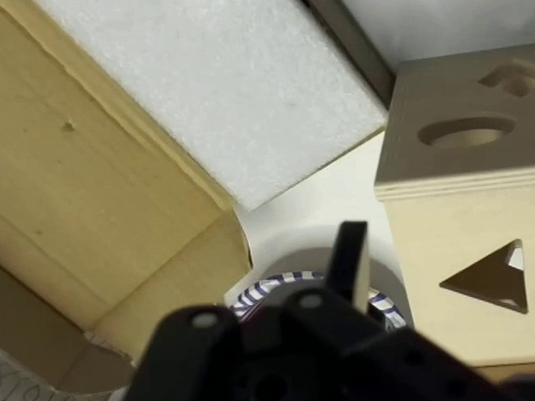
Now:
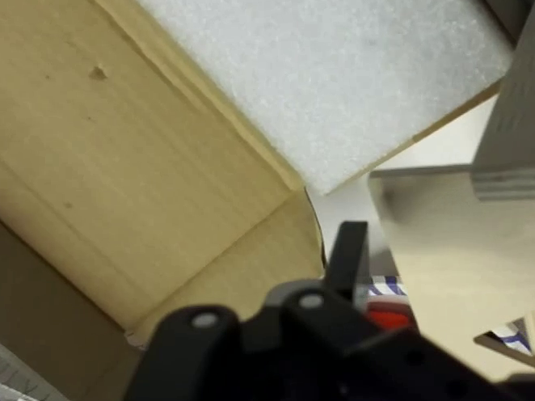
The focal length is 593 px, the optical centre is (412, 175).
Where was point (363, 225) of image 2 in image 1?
on the gripper
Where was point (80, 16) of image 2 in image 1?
[55, 84]
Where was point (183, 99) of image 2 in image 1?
[137, 145]
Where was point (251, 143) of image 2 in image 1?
[191, 176]
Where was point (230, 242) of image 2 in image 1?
[174, 253]
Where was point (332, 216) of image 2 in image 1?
[249, 229]
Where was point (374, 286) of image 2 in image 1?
[284, 281]
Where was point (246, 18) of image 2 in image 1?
[197, 87]
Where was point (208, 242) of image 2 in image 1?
[156, 254]
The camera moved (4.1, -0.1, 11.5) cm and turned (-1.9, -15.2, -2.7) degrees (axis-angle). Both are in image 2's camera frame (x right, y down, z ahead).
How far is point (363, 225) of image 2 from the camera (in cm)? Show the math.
Match in image 1: it moves with the camera, so can't triangulate
Depth ≈ 15.2 cm
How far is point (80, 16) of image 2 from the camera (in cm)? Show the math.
Match in image 1: (55, 84)
Lens distortion: small
Corrected for the turn = (55, 84) rotated by (1.9, 15.2, 2.7) degrees = (247, 63)
Parallax in x = 247 - 80 = 167 px
Pixels from centre = 247 - 412 = -165 px
Depth = (focal length × move right - pixels from centre × move ahead) / parallax = (593 × 4.1 - (-165) × 11.5) / 167 = (2431.3 - (-1897.5)) / 167 = 4328.8 / 167 = 25.9 cm
